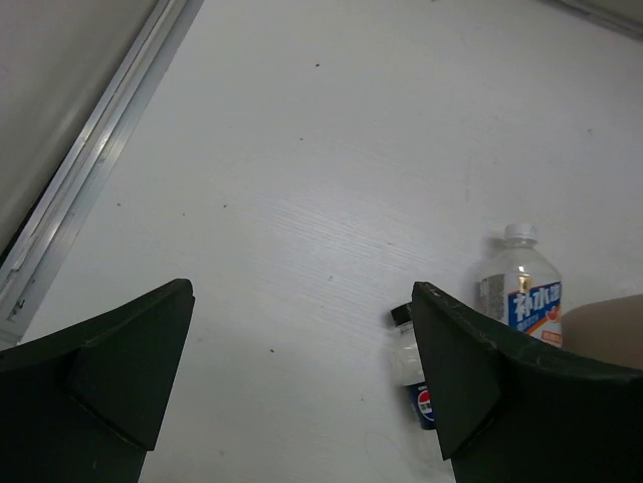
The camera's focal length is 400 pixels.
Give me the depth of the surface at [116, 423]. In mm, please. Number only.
95

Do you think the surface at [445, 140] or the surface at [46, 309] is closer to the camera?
surface at [46, 309]

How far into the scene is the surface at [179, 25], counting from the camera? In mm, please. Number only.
475

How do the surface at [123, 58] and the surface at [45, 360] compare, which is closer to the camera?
surface at [45, 360]

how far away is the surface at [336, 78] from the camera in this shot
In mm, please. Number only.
469

